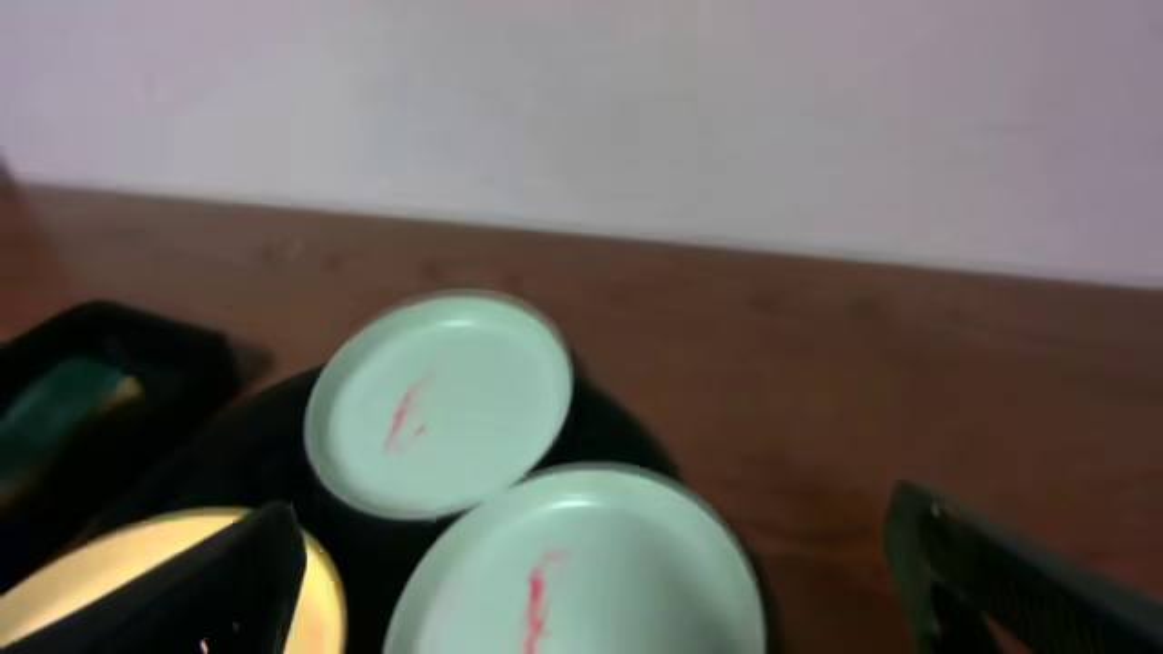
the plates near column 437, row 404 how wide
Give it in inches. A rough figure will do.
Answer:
7
